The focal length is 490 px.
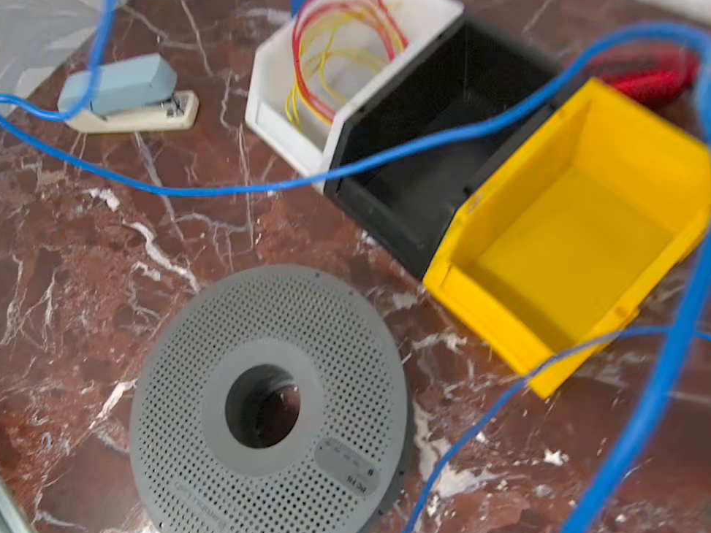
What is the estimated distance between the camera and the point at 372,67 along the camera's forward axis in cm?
51.4

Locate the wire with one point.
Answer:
[666, 377]

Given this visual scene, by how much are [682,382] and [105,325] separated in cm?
48.4

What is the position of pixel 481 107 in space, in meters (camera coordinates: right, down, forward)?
(0.118, -0.139, 0.478)

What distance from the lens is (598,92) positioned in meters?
0.370

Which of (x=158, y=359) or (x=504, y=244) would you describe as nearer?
(x=158, y=359)

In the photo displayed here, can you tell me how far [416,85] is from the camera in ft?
1.405

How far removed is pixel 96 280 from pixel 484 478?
0.398 meters

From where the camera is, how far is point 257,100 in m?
0.478

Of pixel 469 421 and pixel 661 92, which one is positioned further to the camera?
pixel 661 92

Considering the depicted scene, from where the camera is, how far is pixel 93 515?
0.389 m

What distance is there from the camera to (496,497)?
344 mm

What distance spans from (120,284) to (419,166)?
30.8 cm

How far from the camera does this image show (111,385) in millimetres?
435

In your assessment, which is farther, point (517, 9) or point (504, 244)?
point (517, 9)

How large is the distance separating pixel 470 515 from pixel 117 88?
0.495 metres

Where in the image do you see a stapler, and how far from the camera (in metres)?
(125,92), 0.509 metres

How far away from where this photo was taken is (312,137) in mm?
492

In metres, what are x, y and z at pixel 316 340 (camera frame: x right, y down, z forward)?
(-0.029, 0.050, 0.345)
